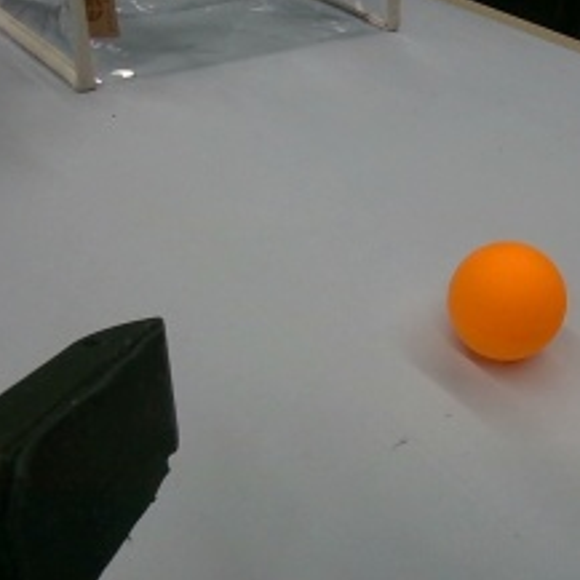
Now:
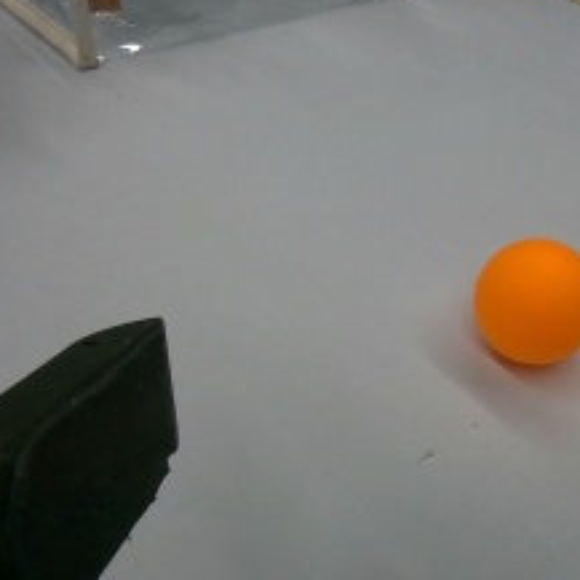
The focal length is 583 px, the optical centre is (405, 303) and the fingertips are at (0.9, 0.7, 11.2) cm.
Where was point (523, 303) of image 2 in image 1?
[494, 301]
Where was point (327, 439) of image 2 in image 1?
[309, 432]
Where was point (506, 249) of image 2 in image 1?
[478, 251]
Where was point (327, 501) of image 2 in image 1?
[308, 491]
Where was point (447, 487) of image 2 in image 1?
[422, 475]
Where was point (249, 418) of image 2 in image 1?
[236, 414]
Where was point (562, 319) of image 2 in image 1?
[530, 316]
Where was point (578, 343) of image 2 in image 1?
[546, 339]
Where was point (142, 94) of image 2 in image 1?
[137, 115]
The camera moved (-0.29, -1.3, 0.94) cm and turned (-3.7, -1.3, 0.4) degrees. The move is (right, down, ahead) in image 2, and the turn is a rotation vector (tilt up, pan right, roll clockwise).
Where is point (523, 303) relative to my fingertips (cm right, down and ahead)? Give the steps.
Same point in image 1: (494, 301)
Lens distortion: small
Corrected for the turn = (494, 301) rotated by (3.7, 1.3, -0.4) degrees = (508, 263)
Disparity in y = 263 − 303 = -40 px
Pixels from centre = 263 − 303 = -40 px
Depth = (focal length × move down − pixels from centre × move ahead) / disparity = (583 × (-1.3) − (-40) × 0.94) / (-40) = (-757.9 − (-37.6)) / (-40) = -720.3 / (-40) = 18.0 cm
Right of the camera = (x − centre x) × depth / focal length = (523 − 405) × 18.0 / 583 = 3.6 cm
Down from the camera = (y − centre y) × depth / focal length = (303 − 303) × 18.0 / 583 = 0.0 cm
Offset = (right, down, depth) − fingertips = (3.6, 0.0, 18.0) − (0.9, 0.7, 11.2) = (2.7, -0.7, 6.8) cm
Between the fingers? no
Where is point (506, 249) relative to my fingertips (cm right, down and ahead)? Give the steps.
Same point in image 1: (478, 251)
Lens distortion: small
Corrected for the turn = (478, 251) rotated by (3.7, 1.3, -0.4) degrees = (492, 212)
Disparity in y = 212 − 249 = -37 px
Pixels from centre = 212 − 303 = -91 px
Depth = (focal length × move down − pixels from centre × move ahead) / disparity = (583 × (-1.3) − (-91) × 0.94) / (-37) = (-757.9 − (-85.54)) / (-37) = -672.36 / (-37) = 18.2 cm
Right of the camera = (x − centre x) × depth / focal length = (506 − 405) × 18.2 / 583 = 3.2 cm
Down from the camera = (y − centre y) × depth / focal length = (249 − 303) × 18.2 / 583 = -1.7 cm
Offset = (right, down, depth) − fingertips = (3.2, -1.7, 18.2) − (0.9, 0.7, 11.2) = (2.3, -2.4, 7.0) cm
Between the fingers? no
